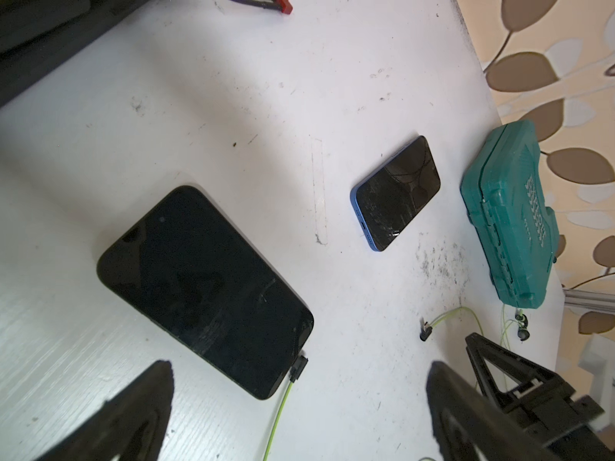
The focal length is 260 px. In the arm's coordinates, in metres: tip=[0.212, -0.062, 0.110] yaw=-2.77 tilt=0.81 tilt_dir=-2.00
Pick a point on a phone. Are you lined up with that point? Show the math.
Phone: pixel (394, 193)
Going straight down, the gripper lands at: (214, 318)
Error right in the image ≈ 0.192 m
Error up in the image ≈ 0.098 m
Image right, in the arm's axes = (cos(yaw), sin(yaw)) = (cos(-2.77), sin(-2.77)) = (-0.932, -0.363)
Image up, in the arm's axes = (-sin(yaw), cos(yaw)) = (0.363, -0.932)
Move = error right × image right + error up × image up = 0.192 × (-0.932, -0.363) + 0.098 × (0.363, -0.932) = (-0.143, -0.161) m
New position = tip + move = (0.212, -0.062) + (-0.143, -0.161) = (0.069, -0.223) m
Length of the move = √((-0.143)² + (-0.161)²) = 0.215 m
Lined up (within 0.02 m)? 0.215 ≥ 0.02, so no
